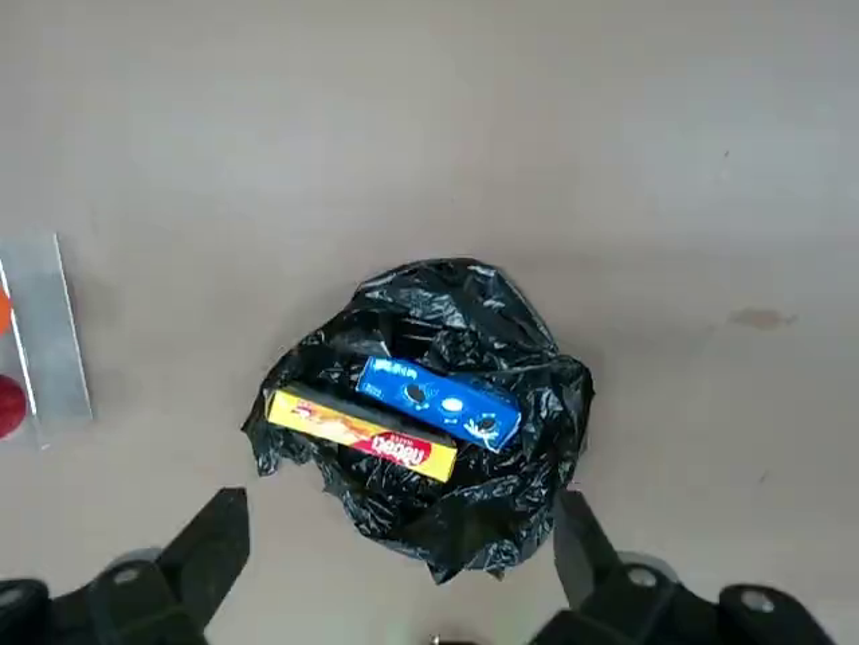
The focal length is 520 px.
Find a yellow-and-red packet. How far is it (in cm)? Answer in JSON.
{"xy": [424, 453], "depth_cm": 54.4}
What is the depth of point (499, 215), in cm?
57.5
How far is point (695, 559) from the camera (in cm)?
67.4
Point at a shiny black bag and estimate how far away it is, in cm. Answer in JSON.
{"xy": [451, 316], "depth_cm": 51.2}
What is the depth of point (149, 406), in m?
0.64
